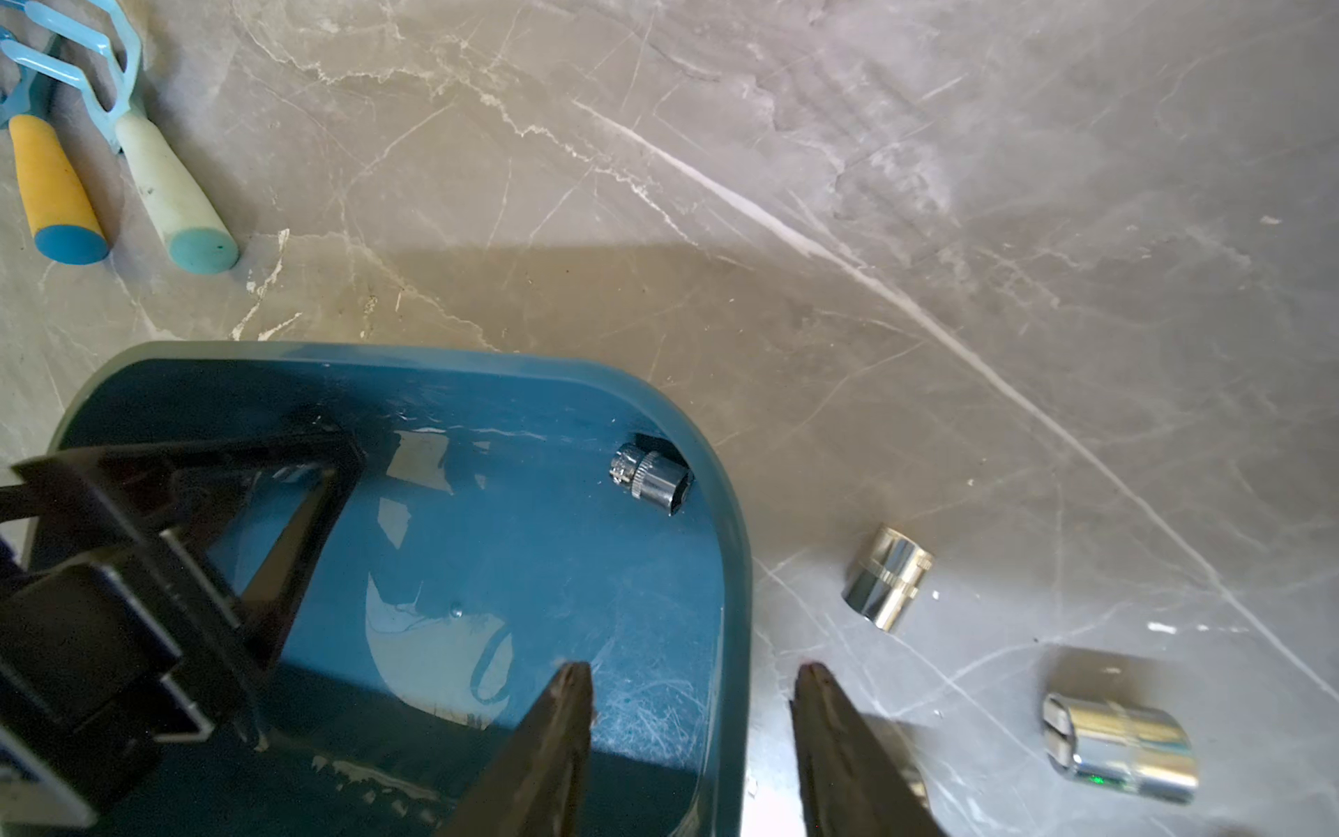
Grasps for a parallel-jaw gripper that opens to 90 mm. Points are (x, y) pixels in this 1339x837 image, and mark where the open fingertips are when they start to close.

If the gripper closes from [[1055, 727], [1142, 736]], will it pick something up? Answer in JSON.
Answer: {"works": false, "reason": "too_narrow"}

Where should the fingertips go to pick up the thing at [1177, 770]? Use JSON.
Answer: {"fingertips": [[1094, 649], [1103, 815]]}

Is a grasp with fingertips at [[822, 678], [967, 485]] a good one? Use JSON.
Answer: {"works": true}

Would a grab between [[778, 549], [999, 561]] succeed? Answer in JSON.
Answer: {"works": false, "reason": "blocked"}

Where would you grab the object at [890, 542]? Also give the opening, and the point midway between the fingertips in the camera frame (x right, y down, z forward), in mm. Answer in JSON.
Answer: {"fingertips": [[829, 538], [943, 612]], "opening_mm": 38, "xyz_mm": [65, 45, 149]}

